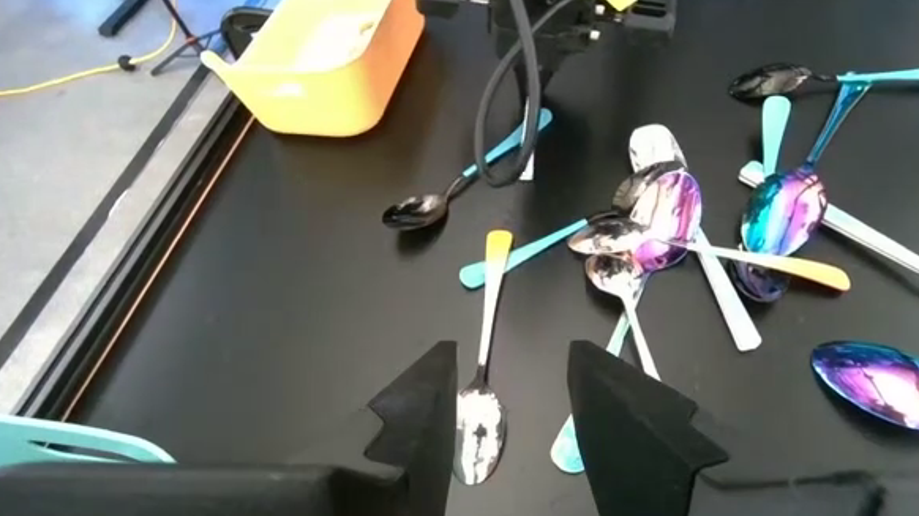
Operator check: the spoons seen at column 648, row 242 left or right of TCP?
right
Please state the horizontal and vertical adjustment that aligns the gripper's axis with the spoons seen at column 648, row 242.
10.7 cm to the right, then 3.8 cm down
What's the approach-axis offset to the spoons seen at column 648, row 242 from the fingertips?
approx. 21.8 cm
